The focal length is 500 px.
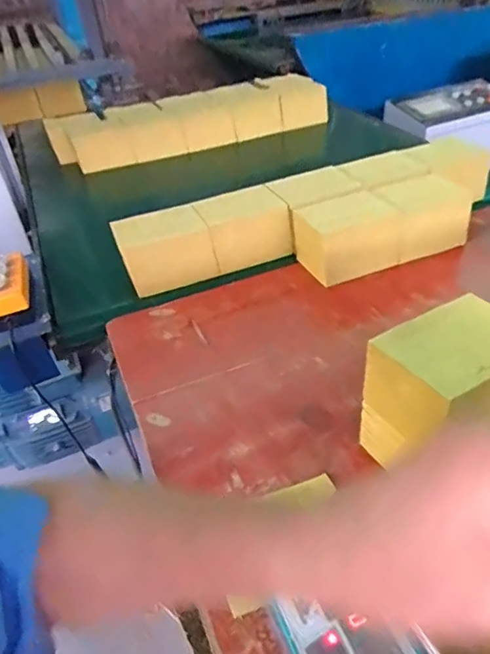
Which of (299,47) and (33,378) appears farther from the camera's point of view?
(299,47)

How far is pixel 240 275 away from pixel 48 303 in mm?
354

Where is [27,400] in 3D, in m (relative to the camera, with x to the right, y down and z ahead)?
(-0.586, 0.198, 1.336)

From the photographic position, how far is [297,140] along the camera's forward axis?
1612 millimetres

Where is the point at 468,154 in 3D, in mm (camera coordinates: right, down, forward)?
(463, -356, 1028)

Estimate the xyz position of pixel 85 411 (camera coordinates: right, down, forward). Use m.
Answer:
(-0.440, 0.234, 1.372)

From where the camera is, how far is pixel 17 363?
846 mm

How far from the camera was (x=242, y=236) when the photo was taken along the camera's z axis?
93.6cm

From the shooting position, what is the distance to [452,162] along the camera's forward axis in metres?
1.02

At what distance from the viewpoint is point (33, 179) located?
138.0 cm

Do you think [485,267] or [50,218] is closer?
[485,267]

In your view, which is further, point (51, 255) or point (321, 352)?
point (51, 255)

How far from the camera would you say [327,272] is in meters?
0.89

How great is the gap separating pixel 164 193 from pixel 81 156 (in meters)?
0.27

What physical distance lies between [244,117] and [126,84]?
3.312ft

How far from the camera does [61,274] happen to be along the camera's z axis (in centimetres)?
124.1

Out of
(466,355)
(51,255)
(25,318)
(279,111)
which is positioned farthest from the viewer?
(279,111)

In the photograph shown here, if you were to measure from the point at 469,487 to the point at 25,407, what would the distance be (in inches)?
53.70

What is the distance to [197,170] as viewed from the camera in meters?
1.56

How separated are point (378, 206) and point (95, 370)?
835 mm

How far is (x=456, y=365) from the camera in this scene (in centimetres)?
50.4

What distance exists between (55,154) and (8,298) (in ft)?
2.42

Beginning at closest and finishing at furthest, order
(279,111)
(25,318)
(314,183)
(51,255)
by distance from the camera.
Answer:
(25,318), (314,183), (51,255), (279,111)
